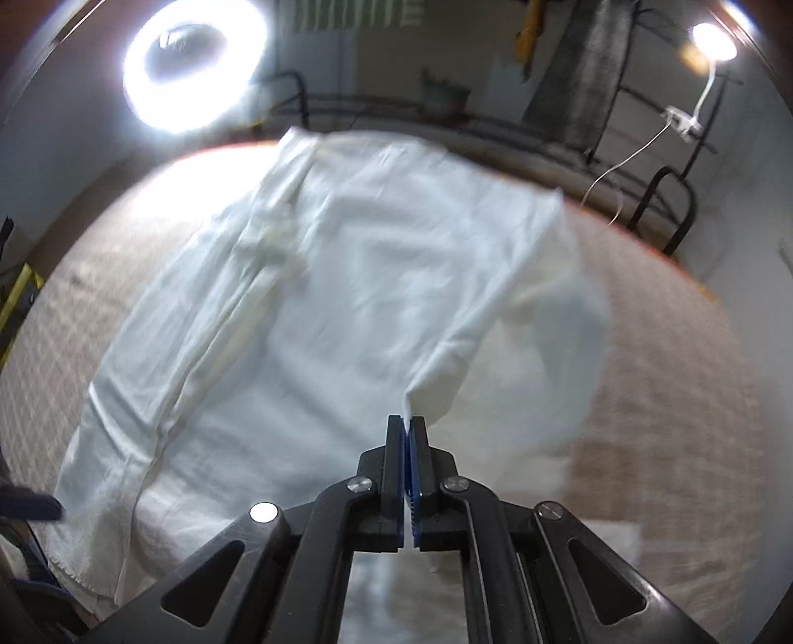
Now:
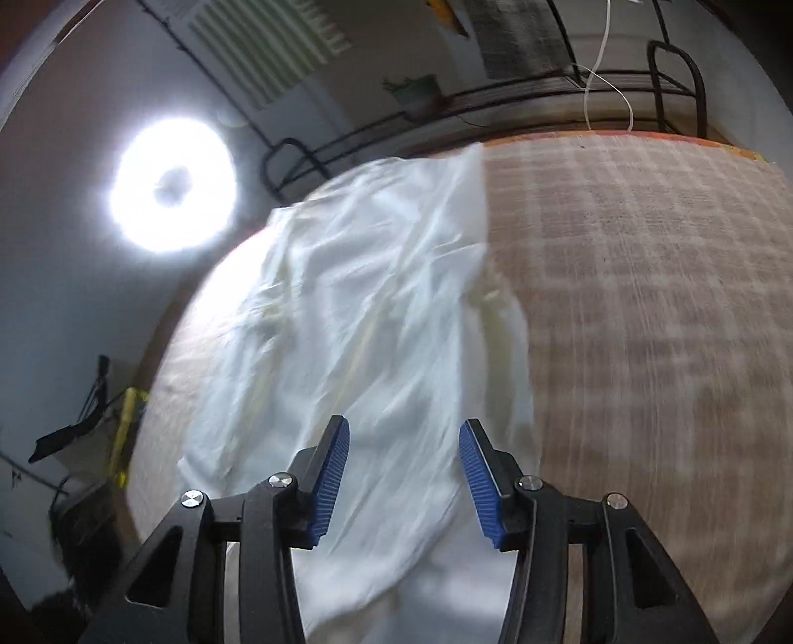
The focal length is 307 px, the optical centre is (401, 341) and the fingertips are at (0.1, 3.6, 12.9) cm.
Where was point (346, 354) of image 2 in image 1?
[380, 327]
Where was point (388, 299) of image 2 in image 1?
[434, 288]
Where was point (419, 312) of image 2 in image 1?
[472, 316]
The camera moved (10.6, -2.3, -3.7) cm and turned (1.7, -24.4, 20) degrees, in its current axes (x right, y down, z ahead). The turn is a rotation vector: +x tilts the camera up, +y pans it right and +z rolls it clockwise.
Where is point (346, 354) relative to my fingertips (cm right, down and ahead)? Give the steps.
Match in image 1: (380, 327)
Lens distortion: small
Corrected for the turn = (380, 327) rotated by (-1.7, 24.4, -20) degrees = (511, 320)
Disparity in x = 511 - 346 = 165 px
Pixels from centre = 511 - 401 = 110 px
Depth = (focal length × move right - pixels from centre × move ahead) / disparity = (307 × 10.6 - 110 × (-3.7)) / 165 = (3254.2 - (-407)) / 165 = 3661.2 / 165 = 22.2 cm
Right of the camera = (x - centre x) × depth / focal length = (346 - 401) × 22.2 / 307 = -4.0 cm
Down from the camera = (y - centre y) × depth / focal length = (354 - 341) × 22.2 / 307 = 0.9 cm
Offset = (right, down, depth) - fingertips = (-4.0, 0.9, 22.2) - (0.1, 3.6, 12.9) = (-4.1, -2.7, 9.3) cm
Between the fingers? no
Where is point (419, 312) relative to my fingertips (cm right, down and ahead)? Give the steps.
Match in image 1: (472, 316)
Lens distortion: small
Corrected for the turn = (472, 316) rotated by (-1.7, 24.4, -20) degrees = (616, 267)
Disparity in x = 616 - 419 = 197 px
Pixels from centre = 616 - 401 = 215 px
Depth = (focal length × move right - pixels from centre × move ahead) / disparity = (307 × 10.6 - 215 × (-3.7)) / 197 = (3254.2 - (-795.5)) / 197 = 4049.7 / 197 = 20.6 cm
Right of the camera = (x - centre x) × depth / focal length = (419 - 401) × 20.6 / 307 = 1.2 cm
Down from the camera = (y - centre y) × depth / focal length = (312 - 341) × 20.6 / 307 = -1.9 cm
Offset = (right, down, depth) - fingertips = (1.2, -1.9, 20.6) - (0.1, 3.6, 12.9) = (1.1, -5.5, 7.7) cm
Between the fingers? no
